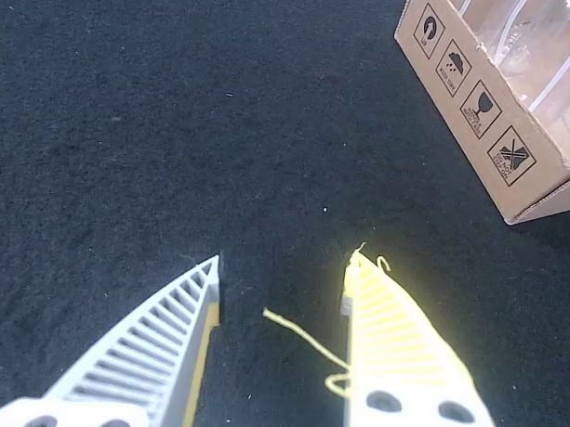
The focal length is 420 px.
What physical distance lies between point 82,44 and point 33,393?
220 mm

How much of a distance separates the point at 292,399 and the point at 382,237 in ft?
0.305

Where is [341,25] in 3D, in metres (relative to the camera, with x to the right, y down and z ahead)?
(0.041, -0.138, 0.310)

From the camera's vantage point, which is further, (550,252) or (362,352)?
(550,252)

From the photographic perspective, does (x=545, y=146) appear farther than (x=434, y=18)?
No

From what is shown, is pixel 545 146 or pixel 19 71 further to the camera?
pixel 19 71

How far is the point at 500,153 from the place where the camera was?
22.6cm

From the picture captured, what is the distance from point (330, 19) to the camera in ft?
1.028

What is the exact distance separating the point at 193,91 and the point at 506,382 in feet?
0.758

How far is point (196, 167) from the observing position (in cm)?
23.7

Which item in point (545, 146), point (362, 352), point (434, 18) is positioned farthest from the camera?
point (434, 18)

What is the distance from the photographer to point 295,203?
0.754ft

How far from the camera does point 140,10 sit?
30.3 cm

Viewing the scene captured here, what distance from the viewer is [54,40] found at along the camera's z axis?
0.922 feet

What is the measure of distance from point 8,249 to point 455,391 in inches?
8.19

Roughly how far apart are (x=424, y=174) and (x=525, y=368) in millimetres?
109

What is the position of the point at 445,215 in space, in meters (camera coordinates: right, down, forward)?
(0.087, 0.001, 0.234)

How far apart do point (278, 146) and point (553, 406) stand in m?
0.184

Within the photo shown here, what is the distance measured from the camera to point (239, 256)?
211mm

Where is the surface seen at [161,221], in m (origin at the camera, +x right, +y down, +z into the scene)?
(-0.065, 0.004, 0.218)

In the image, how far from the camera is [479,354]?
0.197 meters

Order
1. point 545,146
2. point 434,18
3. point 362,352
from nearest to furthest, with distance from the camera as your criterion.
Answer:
point 362,352 < point 545,146 < point 434,18

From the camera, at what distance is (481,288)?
0.214 meters
